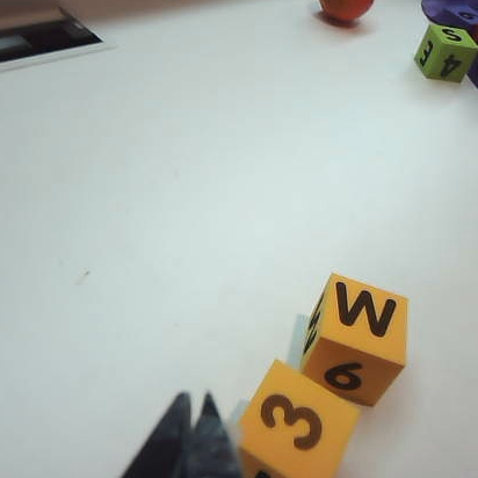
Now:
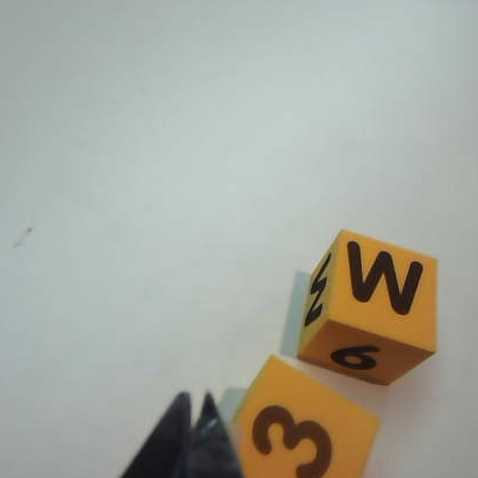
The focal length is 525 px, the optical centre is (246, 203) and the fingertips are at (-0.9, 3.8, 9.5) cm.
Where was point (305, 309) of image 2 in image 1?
[304, 341]
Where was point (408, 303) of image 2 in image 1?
[384, 328]
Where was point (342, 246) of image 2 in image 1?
[332, 285]
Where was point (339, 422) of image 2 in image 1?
[327, 410]
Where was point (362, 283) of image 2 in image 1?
[347, 312]
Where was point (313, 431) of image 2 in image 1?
[307, 414]
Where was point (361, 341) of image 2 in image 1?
[347, 359]
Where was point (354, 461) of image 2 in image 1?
[339, 439]
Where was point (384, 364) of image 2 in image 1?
[367, 383]
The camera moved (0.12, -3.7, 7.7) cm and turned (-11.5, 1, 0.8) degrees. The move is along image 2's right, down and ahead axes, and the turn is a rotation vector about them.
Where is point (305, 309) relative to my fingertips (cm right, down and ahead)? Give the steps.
Match in image 1: (304, 341)
Lens distortion: small
Without the rotation = (304, 341) rotated by (11.5, -1, -0.8) degrees = (294, 232)
Disparity in y = 232 - 309 = -77 px
Pixels from centre = 232 - 203 = 29 px
Depth = (focal length · move down - pixels from centre · move ahead) / disparity = (525 · (-3.7) - 29 · 7.7) / (-77) = (-1942.5 - 223.3) / (-77) = -2165.8 / (-77) = 28.1 cm
Right of the camera = (x - centre x) · depth / focal length = (305 - 246) · 28.1 / 525 = 3.2 cm
Down from the camera = (y - centre y) · depth / focal length = (309 - 203) · 28.1 / 525 = 5.7 cm
Offset = (right, down, depth) - fingertips = (3.2, 5.7, 28.1) - (-0.9, 3.8, 9.5) = (4.1, 1.9, 18.6) cm
Between the fingers? no
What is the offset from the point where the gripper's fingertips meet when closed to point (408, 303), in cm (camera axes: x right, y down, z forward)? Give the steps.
Match in image 1: (384, 328)
Lens distortion: small
Without the rotation = (384, 328) rotated by (11.5, -1, -0.8) degrees = (372, 218)
Disparity in y = 218 - 303 = -85 px
Pixels from centre = 218 - 203 = 15 px
Depth = (focal length · move down - pixels from centre · move ahead) / disparity = (525 · (-3.7) - 15 · 7.7) / (-85) = (-1942.5 - 115.5) / (-85) = -2058 / (-85) = 24.2 cm
Right of the camera = (x - centre x) · depth / focal length = (408 - 246) · 24.2 / 525 = 7.5 cm
Down from the camera = (y - centre y) · depth / focal length = (303 - 203) · 24.2 / 525 = 4.6 cm
Offset = (right, down, depth) - fingertips = (7.5, 4.6, 24.2) - (-0.9, 3.8, 9.5) = (8.4, 0.8, 14.7) cm
Between the fingers? no
